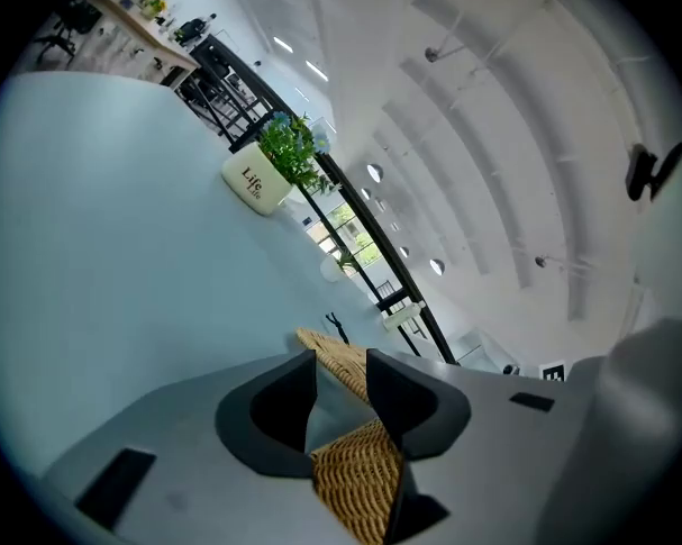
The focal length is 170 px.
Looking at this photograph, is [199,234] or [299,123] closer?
[199,234]

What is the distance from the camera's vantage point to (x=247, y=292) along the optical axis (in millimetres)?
162

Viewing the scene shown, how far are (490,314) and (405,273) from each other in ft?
14.992

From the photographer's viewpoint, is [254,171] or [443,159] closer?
[254,171]

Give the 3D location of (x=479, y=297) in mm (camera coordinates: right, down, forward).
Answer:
(4154, 765, 4289)

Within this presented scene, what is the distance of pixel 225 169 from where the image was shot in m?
0.222

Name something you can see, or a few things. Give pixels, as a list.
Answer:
- wicker basket (355, 488)

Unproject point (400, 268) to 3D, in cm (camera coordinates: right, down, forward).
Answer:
(35.2, -2.6, 97.6)

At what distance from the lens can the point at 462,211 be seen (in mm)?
3613

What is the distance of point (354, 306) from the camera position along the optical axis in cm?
50.6

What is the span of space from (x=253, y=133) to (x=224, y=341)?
4.059 feet

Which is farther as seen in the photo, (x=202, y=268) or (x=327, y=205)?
(x=327, y=205)

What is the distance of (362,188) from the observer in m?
6.518

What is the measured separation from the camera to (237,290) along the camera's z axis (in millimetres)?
151

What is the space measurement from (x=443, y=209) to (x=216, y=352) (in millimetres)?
5363

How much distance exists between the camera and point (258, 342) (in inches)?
5.45

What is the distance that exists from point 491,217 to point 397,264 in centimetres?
364.0

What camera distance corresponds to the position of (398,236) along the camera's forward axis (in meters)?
7.102
